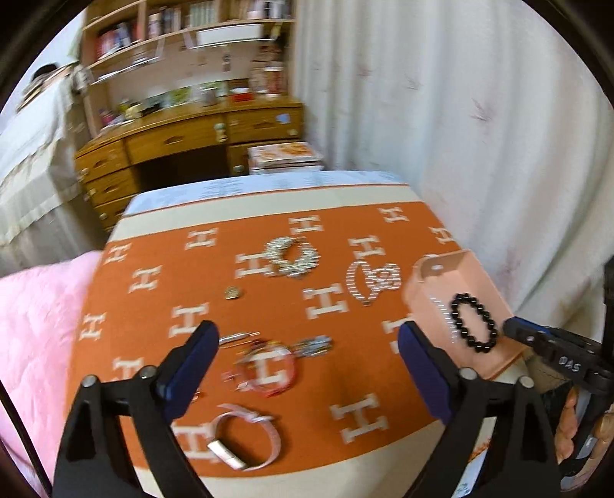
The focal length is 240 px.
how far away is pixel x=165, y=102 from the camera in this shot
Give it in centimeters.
Somewhere near 103.3 cm.

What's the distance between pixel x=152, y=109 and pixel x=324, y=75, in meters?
Approximately 1.046 m.

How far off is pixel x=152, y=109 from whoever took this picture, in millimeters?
About 973 mm.

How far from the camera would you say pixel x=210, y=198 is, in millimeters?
The camera is 439 mm from pixel x=210, y=198.

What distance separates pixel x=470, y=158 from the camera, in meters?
Estimated at 0.306 m.

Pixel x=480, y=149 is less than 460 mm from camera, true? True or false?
True.

